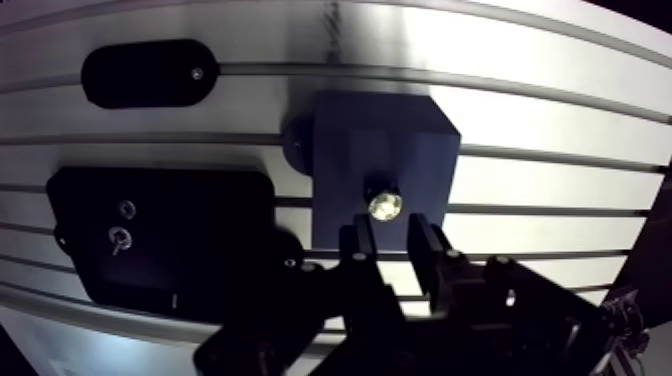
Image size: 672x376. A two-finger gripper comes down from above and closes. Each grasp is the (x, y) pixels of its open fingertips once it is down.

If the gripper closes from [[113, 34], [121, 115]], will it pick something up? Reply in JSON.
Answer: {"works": true}

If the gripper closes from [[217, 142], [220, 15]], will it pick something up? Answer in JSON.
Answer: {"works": false, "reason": "slips"}

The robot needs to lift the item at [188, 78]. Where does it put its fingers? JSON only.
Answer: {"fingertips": [[121, 13], [124, 132]]}

